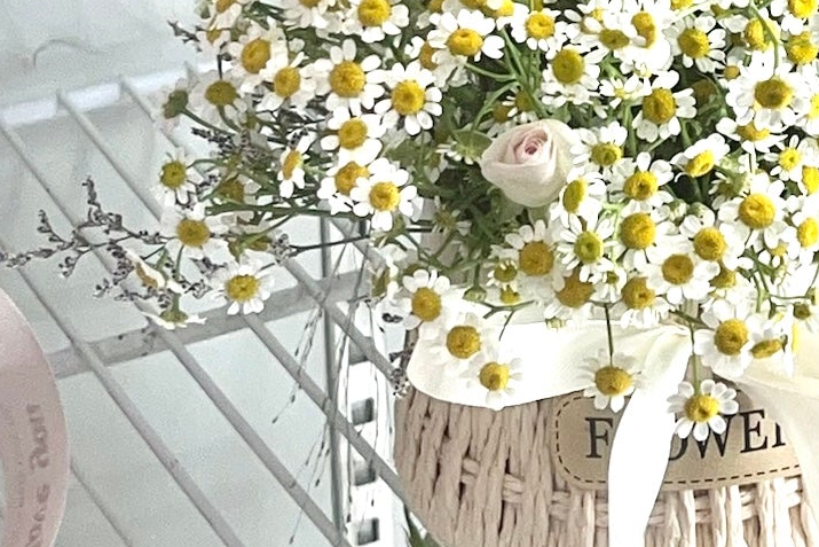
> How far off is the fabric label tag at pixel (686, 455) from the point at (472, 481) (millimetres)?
Estimated: 62 mm.
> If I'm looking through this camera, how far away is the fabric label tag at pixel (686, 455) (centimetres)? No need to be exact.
The depth is 94 cm.
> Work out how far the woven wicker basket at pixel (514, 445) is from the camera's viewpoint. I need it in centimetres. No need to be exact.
The camera is 95 cm from the woven wicker basket at pixel (514, 445).
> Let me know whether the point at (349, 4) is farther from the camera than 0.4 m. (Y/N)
Y
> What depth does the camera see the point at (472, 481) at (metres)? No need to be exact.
Looks like 0.96 m.
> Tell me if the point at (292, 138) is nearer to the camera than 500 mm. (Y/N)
N
